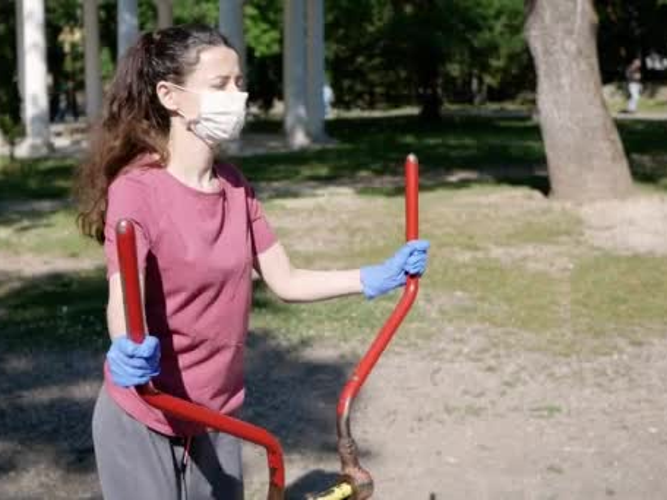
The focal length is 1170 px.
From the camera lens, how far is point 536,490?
5083 millimetres

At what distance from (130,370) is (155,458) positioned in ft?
1.78

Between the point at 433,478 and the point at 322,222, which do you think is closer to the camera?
the point at 433,478

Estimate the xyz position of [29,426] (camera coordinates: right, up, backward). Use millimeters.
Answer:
(-1560, -906, -5985)

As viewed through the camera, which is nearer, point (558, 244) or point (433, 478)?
point (433, 478)

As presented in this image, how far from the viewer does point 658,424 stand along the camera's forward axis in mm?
6014

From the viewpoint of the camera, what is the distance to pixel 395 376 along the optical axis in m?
6.95

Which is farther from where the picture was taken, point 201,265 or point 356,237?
point 356,237

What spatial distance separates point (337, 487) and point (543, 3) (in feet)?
37.1

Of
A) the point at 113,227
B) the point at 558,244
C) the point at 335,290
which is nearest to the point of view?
the point at 113,227

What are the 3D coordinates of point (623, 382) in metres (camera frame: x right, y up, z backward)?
(1.68, -0.77, -6.80)

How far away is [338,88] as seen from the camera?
40791mm

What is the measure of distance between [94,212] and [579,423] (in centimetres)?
371

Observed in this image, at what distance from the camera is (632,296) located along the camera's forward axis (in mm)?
9065

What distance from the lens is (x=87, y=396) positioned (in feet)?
21.4

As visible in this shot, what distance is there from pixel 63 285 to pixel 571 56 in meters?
6.80

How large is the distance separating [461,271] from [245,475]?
16.7 feet

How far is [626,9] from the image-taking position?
46994 millimetres

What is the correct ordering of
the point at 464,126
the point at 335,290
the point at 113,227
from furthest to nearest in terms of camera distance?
1. the point at 464,126
2. the point at 335,290
3. the point at 113,227

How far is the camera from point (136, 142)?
2.98 metres

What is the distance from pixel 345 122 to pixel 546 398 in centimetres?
3020

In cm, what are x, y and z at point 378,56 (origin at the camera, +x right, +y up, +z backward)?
(126, 546, -3296)

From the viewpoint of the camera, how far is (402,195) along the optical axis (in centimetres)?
1541
